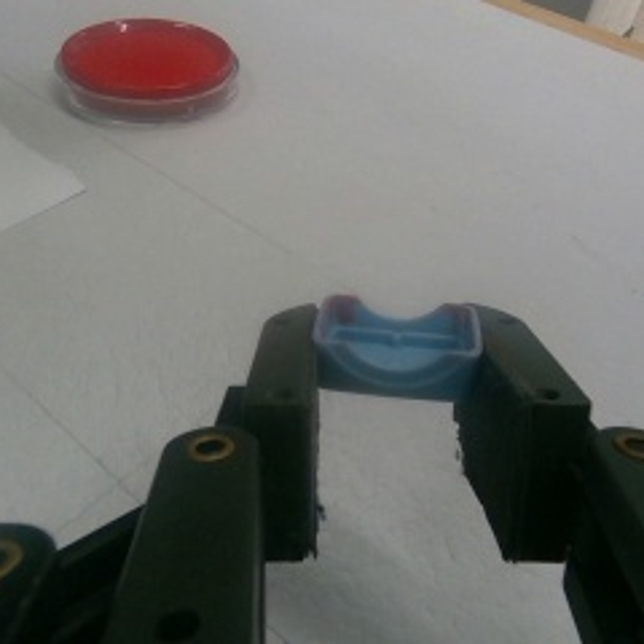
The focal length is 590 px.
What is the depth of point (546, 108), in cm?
30.0
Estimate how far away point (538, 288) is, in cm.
20.4
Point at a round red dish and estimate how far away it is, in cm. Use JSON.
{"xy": [146, 68], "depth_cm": 25.7}
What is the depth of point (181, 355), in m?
0.168
